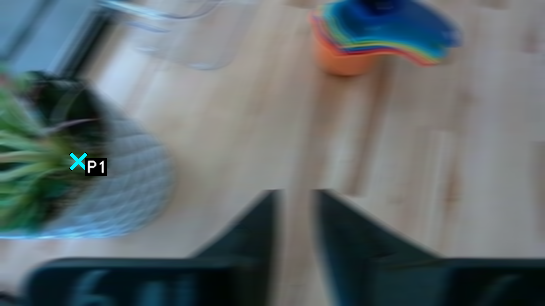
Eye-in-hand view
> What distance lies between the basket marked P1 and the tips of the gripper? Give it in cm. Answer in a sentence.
It's 14.8 cm.
